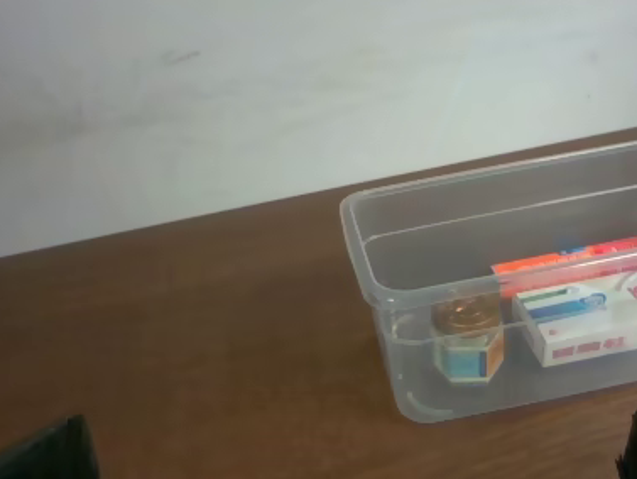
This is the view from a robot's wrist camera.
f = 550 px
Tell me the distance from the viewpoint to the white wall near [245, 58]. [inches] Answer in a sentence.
I'd estimate 22.6 inches.

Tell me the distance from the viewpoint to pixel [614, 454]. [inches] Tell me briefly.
Maybe 10.7 inches.

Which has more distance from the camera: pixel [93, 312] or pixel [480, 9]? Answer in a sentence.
I'd go with pixel [480, 9].

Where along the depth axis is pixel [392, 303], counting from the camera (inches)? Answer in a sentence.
The depth is 10.5 inches.

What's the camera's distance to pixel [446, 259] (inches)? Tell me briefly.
About 14.3 inches from the camera.

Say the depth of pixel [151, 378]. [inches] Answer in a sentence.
Its depth is about 15.9 inches.

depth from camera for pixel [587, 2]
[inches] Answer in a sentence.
It's about 23.1 inches away.

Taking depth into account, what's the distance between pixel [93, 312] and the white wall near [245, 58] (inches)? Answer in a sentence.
I get 11.4 inches.

